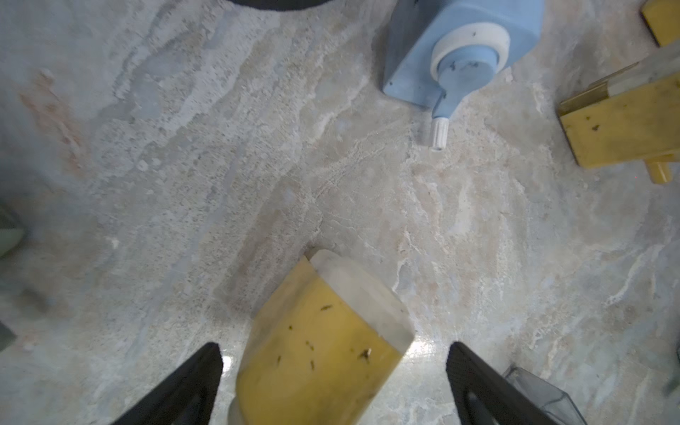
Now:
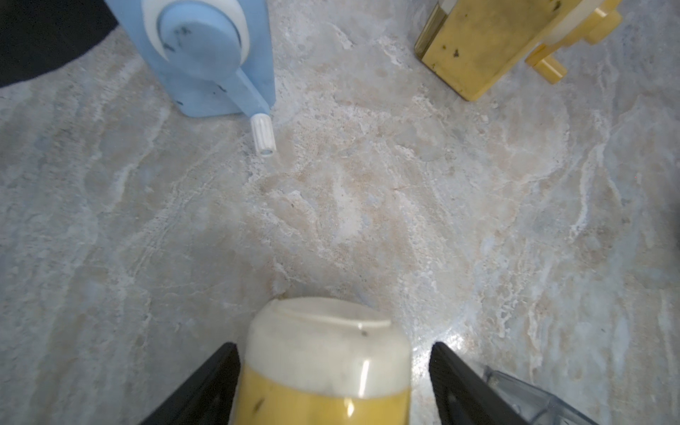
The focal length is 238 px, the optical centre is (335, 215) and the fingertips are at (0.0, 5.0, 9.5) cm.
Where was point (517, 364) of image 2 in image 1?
[533, 370]
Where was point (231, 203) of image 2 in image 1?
[390, 173]
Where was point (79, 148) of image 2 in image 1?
[301, 84]
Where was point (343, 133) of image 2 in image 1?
[481, 152]
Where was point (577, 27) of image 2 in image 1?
out of view
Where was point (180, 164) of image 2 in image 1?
[365, 127]
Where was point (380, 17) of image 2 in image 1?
[542, 63]
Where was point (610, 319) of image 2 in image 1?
[606, 371]
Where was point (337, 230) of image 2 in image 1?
[452, 225]
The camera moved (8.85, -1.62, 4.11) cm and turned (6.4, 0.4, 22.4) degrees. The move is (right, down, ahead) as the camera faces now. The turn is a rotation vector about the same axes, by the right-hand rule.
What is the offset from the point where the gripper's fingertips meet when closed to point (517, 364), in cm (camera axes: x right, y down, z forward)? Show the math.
Match in image 1: (533, 370)
Lens distortion: small, but non-square pixels can throw off triangulation
Depth ≈ 14.7 cm
Right of the camera ≈ 11.3 cm
Down from the camera ≈ 8.6 cm
From the fingertips = (right, down, depth) - fingertips = (11.3, 8.6, 14.7) - (0.0, 5.0, 9.5) = (11.3, 3.6, 5.2) cm
Between the fingers? no
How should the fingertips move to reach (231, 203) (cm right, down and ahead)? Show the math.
Match in image 1: (390, 173)
Lens distortion: small
Without the rotation = (390, 173) rotated by (-6.4, -0.4, -22.4) degrees = (373, 182)
Disparity in x = 373 - 231 = 142 px
Pixels from centre = 373 - 335 = 38 px
Depth = (focal length · move right - pixels from centre · move ahead) / disparity = (238 · 8.85 - 38 · 4.11) / 142 = (2106.3 - 156.18) / 142 = 1950.12 / 142 = 13.7 cm
Right of the camera = (x - centre x) · depth / focal length = (231 - 335) · 13.7 / 238 = -6.0 cm
Down from the camera = (y - centre y) · depth / focal length = (203 - 215) · 13.7 / 238 = -0.7 cm
From the fingertips = (right, down, depth) - fingertips = (-6.0, -0.7, 13.7) - (0.0, 5.0, 9.5) = (-6.0, -5.7, 4.2) cm
Between the fingers? no
